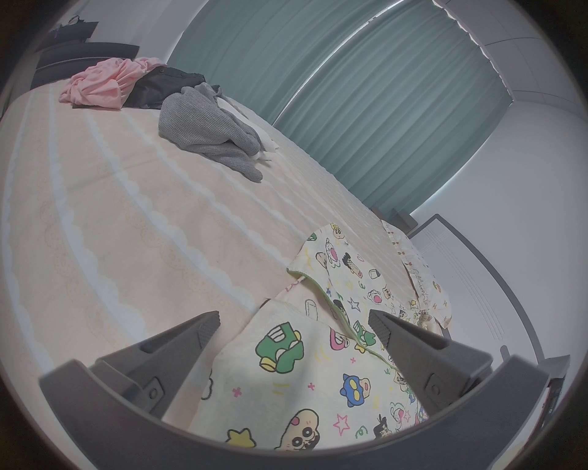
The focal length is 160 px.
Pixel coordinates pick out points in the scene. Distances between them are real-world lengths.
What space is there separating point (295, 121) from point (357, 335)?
1540 mm

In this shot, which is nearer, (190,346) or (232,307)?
(190,346)

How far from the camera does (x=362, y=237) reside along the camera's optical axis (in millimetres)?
526

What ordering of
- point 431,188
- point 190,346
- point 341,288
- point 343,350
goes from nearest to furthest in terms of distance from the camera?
point 190,346 < point 343,350 < point 341,288 < point 431,188

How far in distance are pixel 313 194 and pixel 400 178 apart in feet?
4.510

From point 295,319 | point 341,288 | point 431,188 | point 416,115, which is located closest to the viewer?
point 295,319

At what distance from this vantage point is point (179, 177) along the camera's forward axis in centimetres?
17.8

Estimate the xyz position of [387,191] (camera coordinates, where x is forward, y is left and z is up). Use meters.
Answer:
(1.438, -0.964, 0.443)

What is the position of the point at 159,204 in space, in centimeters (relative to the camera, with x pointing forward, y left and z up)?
(13.6, 14.1, 3.2)

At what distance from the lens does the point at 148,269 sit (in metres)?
0.095

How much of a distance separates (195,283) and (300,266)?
0.124m

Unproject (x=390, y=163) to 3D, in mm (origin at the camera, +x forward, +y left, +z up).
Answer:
(1260, -921, 668)

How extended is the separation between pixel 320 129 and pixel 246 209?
4.494 ft

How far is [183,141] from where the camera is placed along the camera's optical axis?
20.9 cm

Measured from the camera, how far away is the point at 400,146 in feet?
3.778

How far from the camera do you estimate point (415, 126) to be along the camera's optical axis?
40.08 inches

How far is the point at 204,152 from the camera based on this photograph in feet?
0.788

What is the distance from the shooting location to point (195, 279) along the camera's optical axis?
0.118m

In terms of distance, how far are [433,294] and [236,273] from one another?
0.786 m

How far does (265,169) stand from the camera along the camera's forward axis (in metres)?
0.377

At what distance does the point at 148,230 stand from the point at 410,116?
1.794 metres

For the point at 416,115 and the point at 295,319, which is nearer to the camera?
the point at 295,319

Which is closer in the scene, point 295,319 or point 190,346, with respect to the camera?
point 190,346
